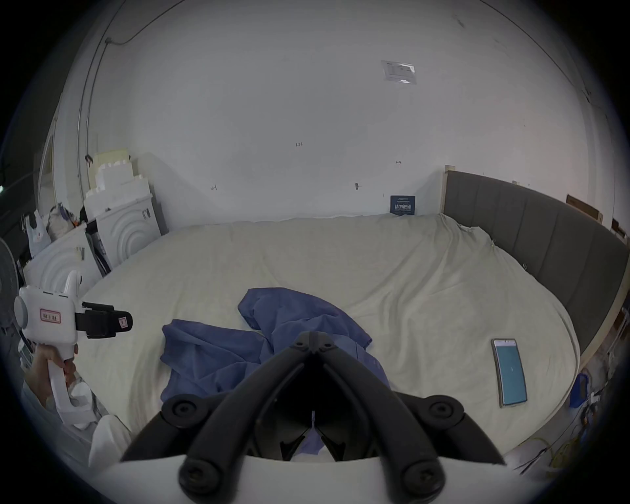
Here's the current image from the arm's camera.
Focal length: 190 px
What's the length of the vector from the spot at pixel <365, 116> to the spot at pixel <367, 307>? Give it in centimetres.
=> Around 107.2 cm, point to point.
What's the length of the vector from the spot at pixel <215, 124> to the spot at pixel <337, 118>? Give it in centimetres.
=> Around 81.6 cm, point to point.
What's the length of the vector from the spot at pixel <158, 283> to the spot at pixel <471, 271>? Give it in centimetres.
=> Around 110.2 cm, point to point.
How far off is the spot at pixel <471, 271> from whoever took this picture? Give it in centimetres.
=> Around 45.4 cm.
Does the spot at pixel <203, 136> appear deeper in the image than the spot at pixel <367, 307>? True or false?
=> true
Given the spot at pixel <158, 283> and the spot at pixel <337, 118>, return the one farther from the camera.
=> The spot at pixel <337, 118> is further.
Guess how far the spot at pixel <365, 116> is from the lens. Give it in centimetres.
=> It's 89.5 cm away.
